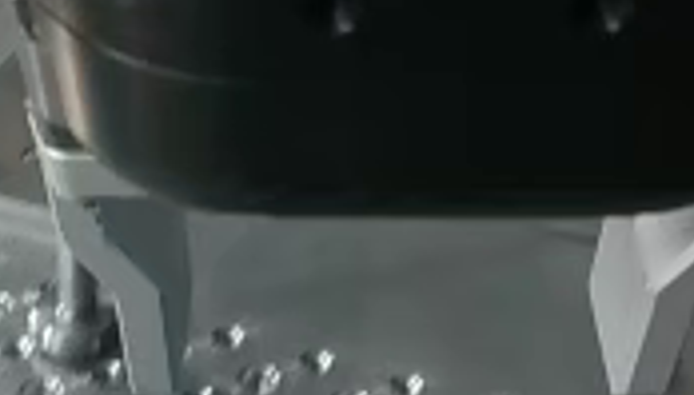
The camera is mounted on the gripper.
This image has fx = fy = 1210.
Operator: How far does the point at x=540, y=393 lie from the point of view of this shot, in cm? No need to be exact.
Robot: Roughly 26 centimetres
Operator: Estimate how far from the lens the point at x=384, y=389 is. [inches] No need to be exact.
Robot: Roughly 10 inches
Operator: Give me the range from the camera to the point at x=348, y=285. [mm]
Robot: Roughly 281 millimetres
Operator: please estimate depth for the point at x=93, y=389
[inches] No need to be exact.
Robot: Roughly 10 inches
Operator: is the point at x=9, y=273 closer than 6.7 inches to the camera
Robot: No
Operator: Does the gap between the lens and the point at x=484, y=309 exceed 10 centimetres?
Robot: Yes
